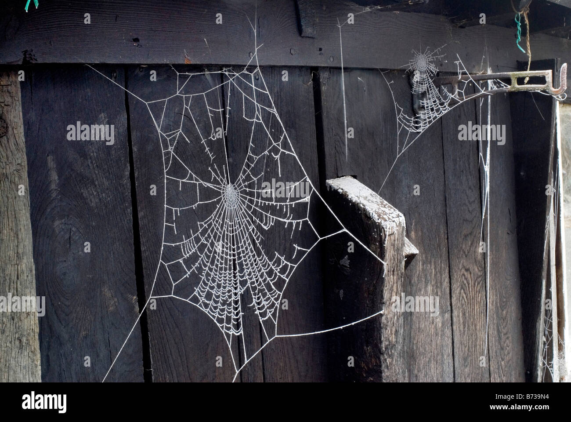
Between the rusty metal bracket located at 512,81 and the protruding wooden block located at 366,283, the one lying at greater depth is the rusty metal bracket.
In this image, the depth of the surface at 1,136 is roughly 40.1in.
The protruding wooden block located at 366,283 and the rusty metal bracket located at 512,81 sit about 18.4in from each other.
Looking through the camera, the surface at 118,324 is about 42.5in away.
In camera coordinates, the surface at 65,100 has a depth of 41.2in.
